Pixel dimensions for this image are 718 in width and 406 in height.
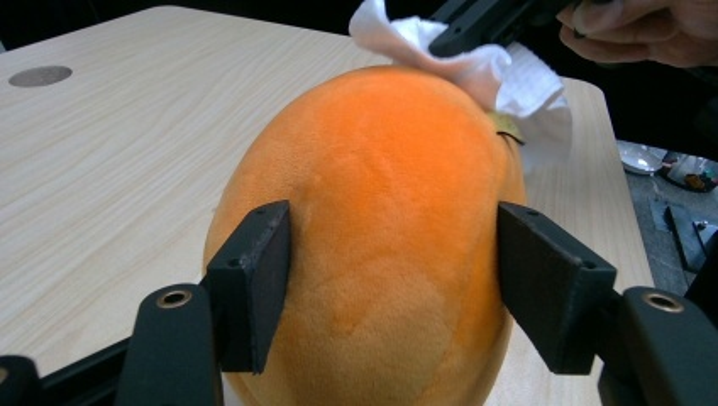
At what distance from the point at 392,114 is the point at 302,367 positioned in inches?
2.50

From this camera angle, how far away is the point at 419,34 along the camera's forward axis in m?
0.14

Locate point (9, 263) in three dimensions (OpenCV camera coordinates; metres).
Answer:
(-0.182, 0.031, 0.190)

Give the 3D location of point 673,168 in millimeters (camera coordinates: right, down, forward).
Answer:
(1202, -134, 1395)

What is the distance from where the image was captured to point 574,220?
0.24 m

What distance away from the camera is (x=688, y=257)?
3.604 ft

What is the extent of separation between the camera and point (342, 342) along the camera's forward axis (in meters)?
0.08

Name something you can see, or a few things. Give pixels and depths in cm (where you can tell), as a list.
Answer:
- wipe (500, 76)
- fruit (381, 210): 8.5 cm

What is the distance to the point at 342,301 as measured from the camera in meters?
0.08

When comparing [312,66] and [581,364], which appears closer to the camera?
[581,364]

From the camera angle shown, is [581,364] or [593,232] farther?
[593,232]

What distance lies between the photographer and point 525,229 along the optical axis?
3.16 inches

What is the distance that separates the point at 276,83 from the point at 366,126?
296mm

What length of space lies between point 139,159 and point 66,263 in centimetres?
9.2

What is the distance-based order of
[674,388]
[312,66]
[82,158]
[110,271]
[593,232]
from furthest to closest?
[312,66] > [82,158] > [593,232] > [110,271] > [674,388]

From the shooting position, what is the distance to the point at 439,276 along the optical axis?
80mm

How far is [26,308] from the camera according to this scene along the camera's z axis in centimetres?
17.1

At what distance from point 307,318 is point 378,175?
0.04 meters
